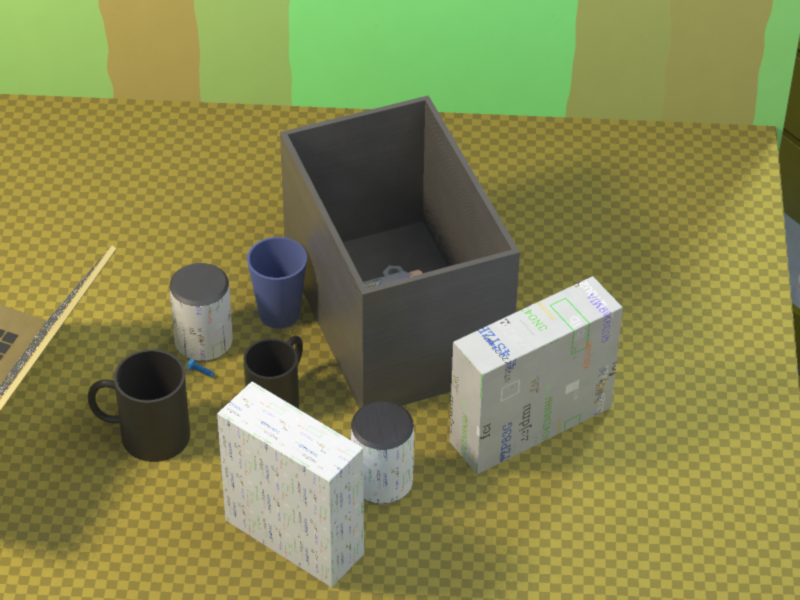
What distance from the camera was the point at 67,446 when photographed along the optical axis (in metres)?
2.789

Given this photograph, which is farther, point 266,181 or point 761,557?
point 266,181

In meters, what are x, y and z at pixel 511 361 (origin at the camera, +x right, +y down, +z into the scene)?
(0.129, 0.071, 2.647)

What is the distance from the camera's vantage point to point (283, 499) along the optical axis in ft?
8.507

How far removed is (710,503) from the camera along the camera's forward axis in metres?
2.737

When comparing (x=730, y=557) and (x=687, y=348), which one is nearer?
(x=730, y=557)

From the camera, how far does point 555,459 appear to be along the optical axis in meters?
2.781

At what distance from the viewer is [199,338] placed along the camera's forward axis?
9.354 feet

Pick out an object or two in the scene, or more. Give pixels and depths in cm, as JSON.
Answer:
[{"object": "cup", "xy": [278, 280], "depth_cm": 284.6}, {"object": "box", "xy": [292, 483], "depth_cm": 255.8}]

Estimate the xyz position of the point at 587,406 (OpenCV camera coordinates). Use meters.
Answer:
(0.231, 0.131, 2.806)

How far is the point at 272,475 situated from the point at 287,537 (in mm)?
102

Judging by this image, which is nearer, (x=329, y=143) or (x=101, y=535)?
(x=101, y=535)

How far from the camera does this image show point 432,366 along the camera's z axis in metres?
2.807

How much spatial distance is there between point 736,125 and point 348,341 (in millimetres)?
733

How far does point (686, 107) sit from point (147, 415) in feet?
3.077

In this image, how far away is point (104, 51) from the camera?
316.6 cm

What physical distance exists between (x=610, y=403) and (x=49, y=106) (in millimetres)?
938

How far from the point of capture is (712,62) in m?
3.122
